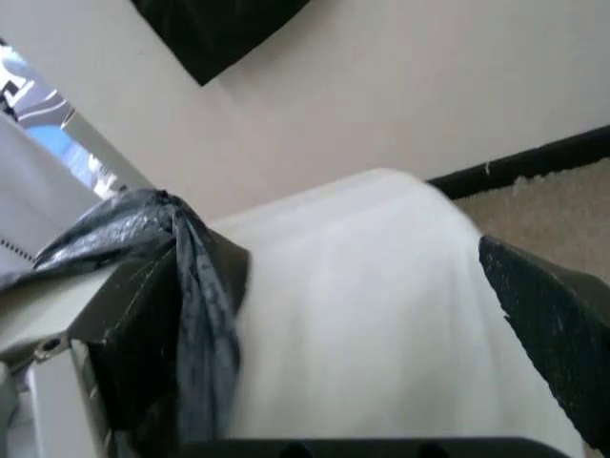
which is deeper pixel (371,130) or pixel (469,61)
It would be pixel (371,130).
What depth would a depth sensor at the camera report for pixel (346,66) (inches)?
Its depth is about 20 inches.
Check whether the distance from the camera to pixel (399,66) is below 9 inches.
No.
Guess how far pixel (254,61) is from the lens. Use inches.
21 inches.
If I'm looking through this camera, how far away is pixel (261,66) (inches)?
About 21 inches from the camera.
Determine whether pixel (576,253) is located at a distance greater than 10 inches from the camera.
Yes.
